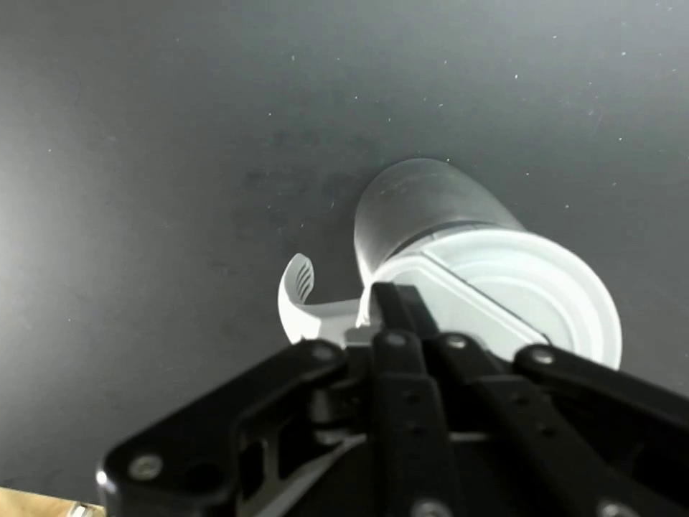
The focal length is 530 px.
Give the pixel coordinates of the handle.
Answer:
(327,319)

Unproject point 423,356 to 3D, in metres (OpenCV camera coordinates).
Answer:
(0.018, 0.023, 0.124)

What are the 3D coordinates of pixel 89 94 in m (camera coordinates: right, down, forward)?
(-0.198, -0.128, 0.395)

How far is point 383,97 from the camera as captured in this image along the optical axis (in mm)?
389

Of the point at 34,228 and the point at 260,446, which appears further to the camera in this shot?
the point at 34,228

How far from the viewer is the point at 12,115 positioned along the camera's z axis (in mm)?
401

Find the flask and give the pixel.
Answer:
(424, 194)

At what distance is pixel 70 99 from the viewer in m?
0.40

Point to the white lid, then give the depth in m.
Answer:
[511, 286], 0.172 m

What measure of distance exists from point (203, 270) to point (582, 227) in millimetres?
297

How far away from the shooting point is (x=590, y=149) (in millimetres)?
394

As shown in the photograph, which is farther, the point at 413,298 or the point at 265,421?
the point at 413,298

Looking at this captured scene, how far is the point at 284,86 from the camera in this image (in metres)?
0.39

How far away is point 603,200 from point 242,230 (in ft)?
0.90

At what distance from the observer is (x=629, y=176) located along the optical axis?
1.307ft

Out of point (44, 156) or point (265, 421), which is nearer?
point (265, 421)

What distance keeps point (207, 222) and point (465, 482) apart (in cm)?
36.3

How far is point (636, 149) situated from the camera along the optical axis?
39.3cm

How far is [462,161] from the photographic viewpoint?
399mm

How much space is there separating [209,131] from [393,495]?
0.37 metres
